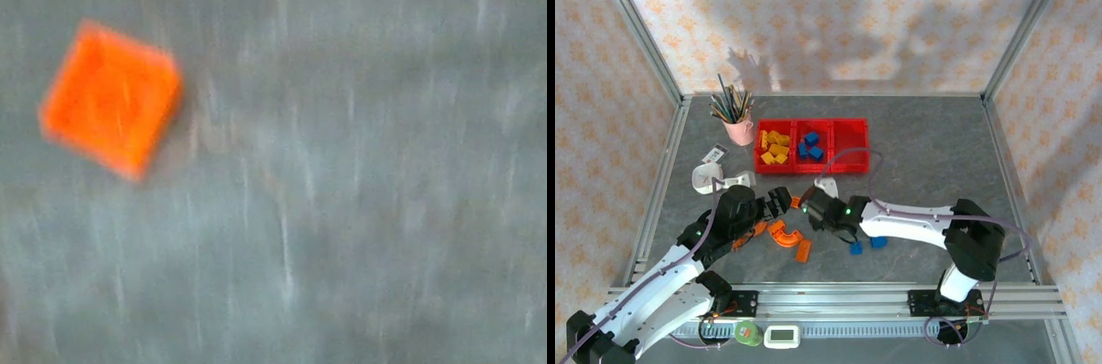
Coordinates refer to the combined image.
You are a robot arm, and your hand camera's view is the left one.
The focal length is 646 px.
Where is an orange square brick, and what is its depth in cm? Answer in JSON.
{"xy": [111, 99], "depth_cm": 18.6}
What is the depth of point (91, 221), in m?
0.195
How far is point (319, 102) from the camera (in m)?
0.186
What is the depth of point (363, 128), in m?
0.182
